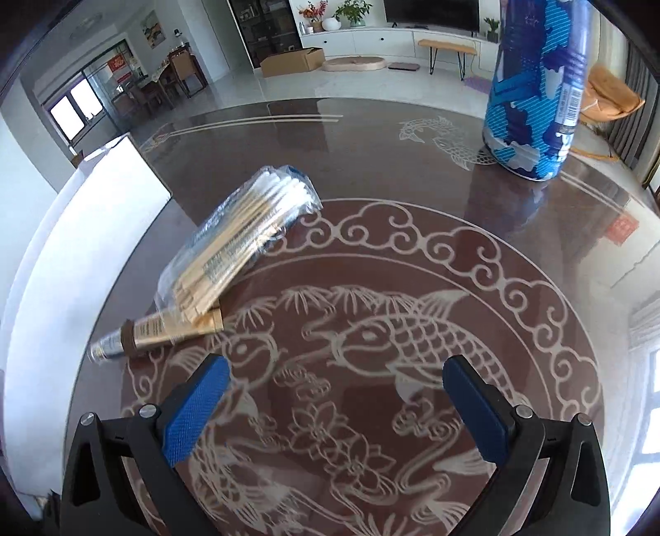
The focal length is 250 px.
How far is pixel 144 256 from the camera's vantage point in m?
0.211

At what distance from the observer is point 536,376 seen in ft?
0.346

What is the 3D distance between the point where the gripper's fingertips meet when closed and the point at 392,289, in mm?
50

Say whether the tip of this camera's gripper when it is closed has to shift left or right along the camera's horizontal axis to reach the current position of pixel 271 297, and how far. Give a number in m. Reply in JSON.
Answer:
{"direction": "left", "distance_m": 0.041}

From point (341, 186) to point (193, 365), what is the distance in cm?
17.5

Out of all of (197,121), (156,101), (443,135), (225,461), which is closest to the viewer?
(225,461)

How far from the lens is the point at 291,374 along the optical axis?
135 mm

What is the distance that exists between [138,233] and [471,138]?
379mm

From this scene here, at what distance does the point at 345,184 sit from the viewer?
0.197 meters

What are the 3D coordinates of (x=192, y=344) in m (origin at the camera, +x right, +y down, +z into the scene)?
(-0.099, 0.042, 0.154)

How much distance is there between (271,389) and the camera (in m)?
0.132

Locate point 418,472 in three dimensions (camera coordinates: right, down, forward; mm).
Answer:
(43, 97, 98)

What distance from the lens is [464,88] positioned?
1302 mm

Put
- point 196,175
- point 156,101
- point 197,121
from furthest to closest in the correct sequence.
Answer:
point 156,101 > point 197,121 > point 196,175

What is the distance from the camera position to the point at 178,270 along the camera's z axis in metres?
0.157

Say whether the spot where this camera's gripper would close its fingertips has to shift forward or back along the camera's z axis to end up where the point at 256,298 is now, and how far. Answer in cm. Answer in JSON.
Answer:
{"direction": "forward", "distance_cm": 3.2}

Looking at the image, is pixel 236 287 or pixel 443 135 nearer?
pixel 236 287

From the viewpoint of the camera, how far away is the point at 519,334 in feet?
0.391

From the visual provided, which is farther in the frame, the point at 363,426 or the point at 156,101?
the point at 156,101

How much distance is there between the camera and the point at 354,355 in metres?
0.134

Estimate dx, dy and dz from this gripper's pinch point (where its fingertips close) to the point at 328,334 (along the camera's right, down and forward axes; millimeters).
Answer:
(-4, -7, 13)

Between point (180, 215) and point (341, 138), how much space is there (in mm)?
187

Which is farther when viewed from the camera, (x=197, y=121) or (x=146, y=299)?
(x=197, y=121)

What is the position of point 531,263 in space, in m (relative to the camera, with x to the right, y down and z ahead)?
(0.137, -0.014, 0.136)

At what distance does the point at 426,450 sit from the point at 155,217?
331 mm

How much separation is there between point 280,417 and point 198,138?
1.368 feet

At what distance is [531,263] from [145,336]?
0.278 metres
